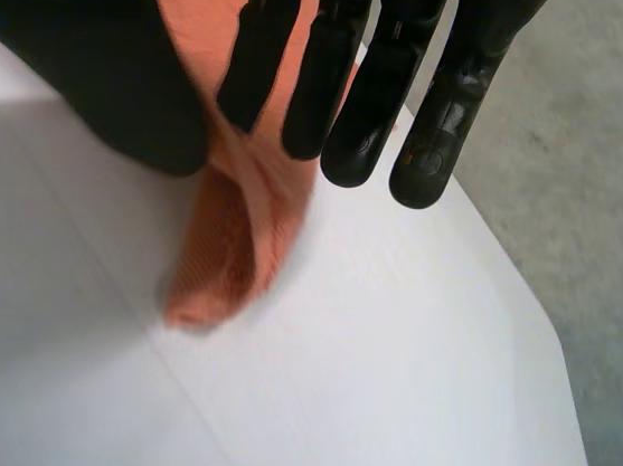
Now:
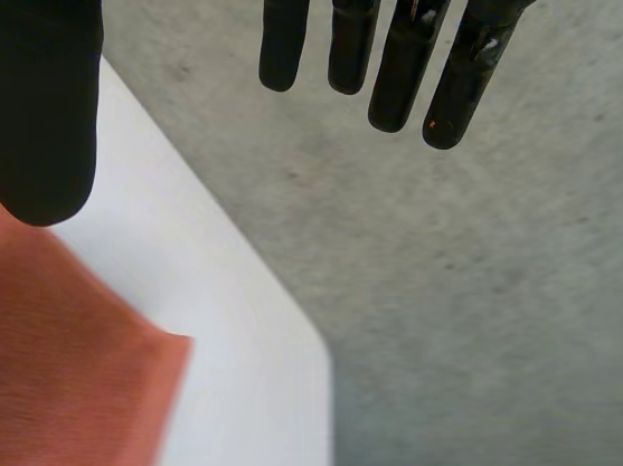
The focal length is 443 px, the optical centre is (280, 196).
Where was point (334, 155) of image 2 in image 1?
[595, 117]
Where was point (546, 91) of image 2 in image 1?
out of view
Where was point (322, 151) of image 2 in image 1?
[579, 112]
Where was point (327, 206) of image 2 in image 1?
[576, 174]
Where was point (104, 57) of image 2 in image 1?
hidden
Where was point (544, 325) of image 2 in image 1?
out of view
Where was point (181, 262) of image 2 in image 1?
[436, 215]
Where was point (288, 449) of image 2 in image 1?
[549, 422]
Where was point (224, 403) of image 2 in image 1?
[496, 359]
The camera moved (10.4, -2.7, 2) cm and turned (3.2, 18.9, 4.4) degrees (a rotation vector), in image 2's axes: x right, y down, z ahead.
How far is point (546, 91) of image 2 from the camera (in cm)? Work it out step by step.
Match in image 1: out of view, so can't triangulate
Estimated depth ≈ 54.3 cm
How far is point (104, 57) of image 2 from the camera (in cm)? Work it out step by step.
Match in image 1: hidden, so can't triangulate
Estimated depth ≈ 59.2 cm
